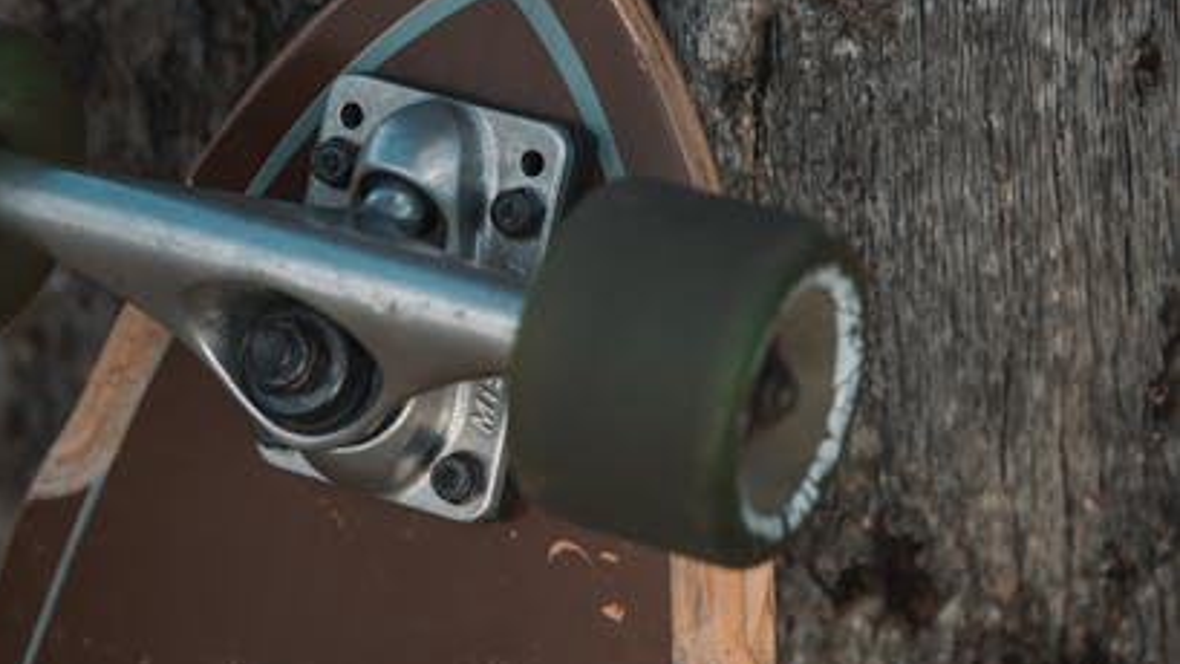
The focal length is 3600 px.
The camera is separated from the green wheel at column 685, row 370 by 64.5 cm.
